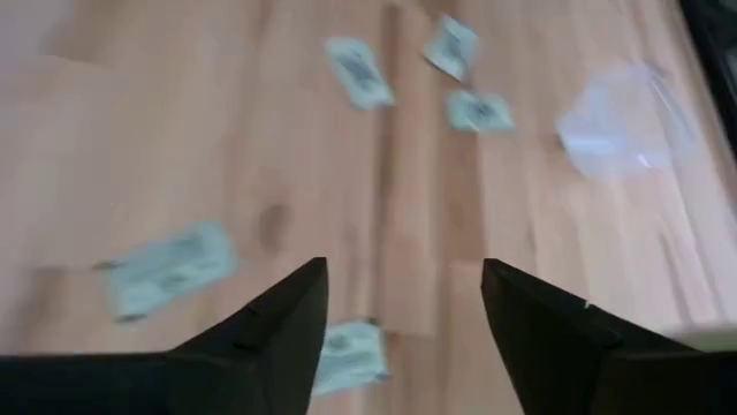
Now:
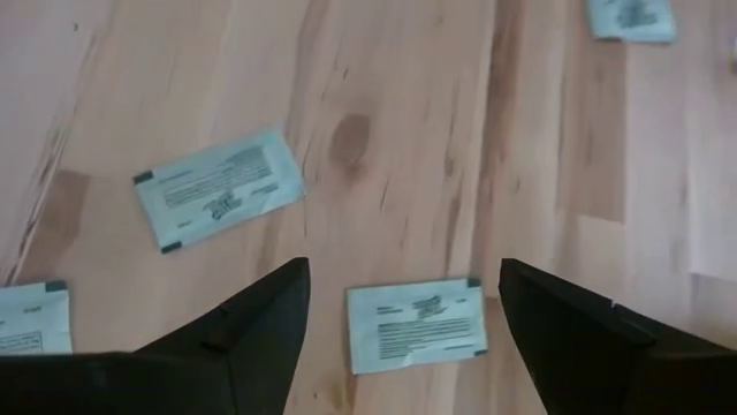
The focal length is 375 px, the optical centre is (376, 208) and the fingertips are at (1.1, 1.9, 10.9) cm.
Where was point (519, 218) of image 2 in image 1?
[405, 270]
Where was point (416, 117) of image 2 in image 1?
[320, 202]
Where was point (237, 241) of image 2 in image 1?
[184, 307]
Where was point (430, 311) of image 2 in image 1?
[338, 347]
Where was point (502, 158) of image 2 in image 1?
[388, 227]
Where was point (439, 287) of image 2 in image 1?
[344, 328]
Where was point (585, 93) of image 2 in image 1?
[449, 173]
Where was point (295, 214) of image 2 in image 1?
[230, 282]
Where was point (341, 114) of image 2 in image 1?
[262, 206]
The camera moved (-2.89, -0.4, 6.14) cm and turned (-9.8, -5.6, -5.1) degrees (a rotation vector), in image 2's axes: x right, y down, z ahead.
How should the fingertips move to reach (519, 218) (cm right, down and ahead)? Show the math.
Match in image 1: (405, 270)
Lens distortion: small
Corrected for the turn = (405, 270) rotated by (9.8, 5.6, 5.1) degrees = (439, 210)
Disparity in x = 439 − 519 = -80 px
Pixels from centre = 439 − 376 = 63 px
Depth = (focal length × move right − pixels from centre × move ahead) ÷ disparity = (375 × (-2.89) − 63 × 6.14) ÷ (-80) = (-1083.75 − 386.82) ÷ (-80) = -1470.57 ÷ (-80) = 18.4 cm
Right of the camera = (x − centre x) × depth ÷ focal length = (519 − 376) × 18.4 ÷ 375 = 7.0 cm
Down from the camera = (y − centre y) × depth ÷ focal length = (218 − 208) × 18.4 ÷ 375 = 0.5 cm
From the fingertips = (right, down, depth) − fingertips = (7.0, 0.5, 18.4) − (1.1, 1.9, 10.9) = (5.9, -1.4, 7.5) cm
Is that point where the fingertips would close? no
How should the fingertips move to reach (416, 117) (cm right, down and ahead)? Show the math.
Match in image 1: (320, 202)
Lens distortion: small
Corrected for the turn = (320, 202) rotated by (9.8, 5.6, 5.1) degrees = (360, 134)
Disparity in x = 360 − 416 = -56 px
Pixels from centre = 360 − 376 = -16 px
Depth = (focal length × move right − pixels from centre × move ahead) ÷ disparity = (375 × (-2.89) − (-16) × 6.14) ÷ (-56) = (-1083.75 − (-98.24)) ÷ (-56) = -985.51 ÷ (-56) = 17.6 cm
Right of the camera = (x − centre x) × depth ÷ focal length = (416 − 376) × 17.6 ÷ 375 = 1.9 cm
Down from the camera = (y − centre y) × depth ÷ focal length = (117 − 208) × 17.6 ÷ 375 = -4.3 cm
From the fingertips = (right, down, depth) − fingertips = (1.9, -4.3, 17.6) − (1.1, 1.9, 10.9) = (0.8, -6.2, 6.7) cm
Is that point where the fingertips would close? no
